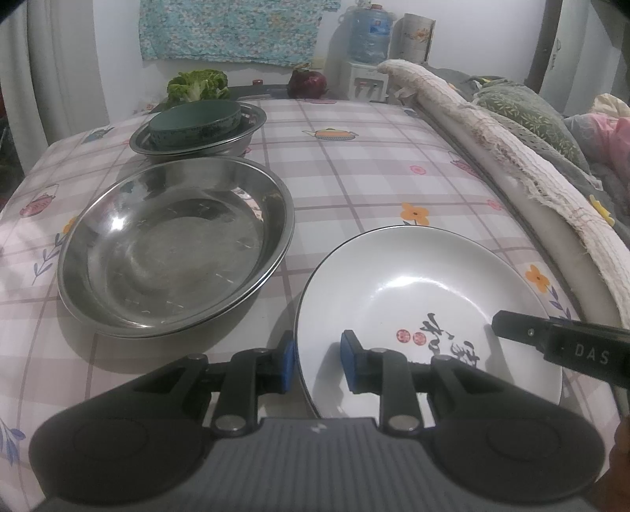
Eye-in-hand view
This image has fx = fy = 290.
Locate a steel bowl and estimate the distance from the camera (cm).
(252, 118), 32.3cm
Give a pixel on the checked floral cloth, and its distance along the optical axis in cm.
(374, 166), 34.5cm
Give a pixel on a large steel plate, and its distance along the optical axis in cm.
(173, 244), 22.9cm
Check whether the camera can see a white plate. True or false?
True
From the camera, how far is the point at (504, 335)? Tell me briefly.
Approximately 17.2cm.
How far do you reckon the point at (219, 49) is from the point at (517, 365)? Tell me briefly.
It's about 222.2cm.
